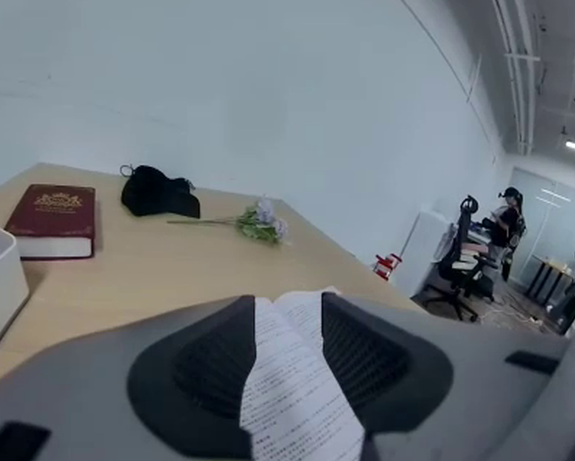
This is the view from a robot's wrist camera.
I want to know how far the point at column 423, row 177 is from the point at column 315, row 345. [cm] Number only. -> 189
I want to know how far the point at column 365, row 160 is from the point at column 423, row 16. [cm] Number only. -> 115
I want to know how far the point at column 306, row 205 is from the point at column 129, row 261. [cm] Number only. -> 91
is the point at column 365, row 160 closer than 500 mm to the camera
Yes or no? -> no
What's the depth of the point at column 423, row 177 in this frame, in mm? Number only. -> 1687
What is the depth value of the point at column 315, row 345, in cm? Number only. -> 31
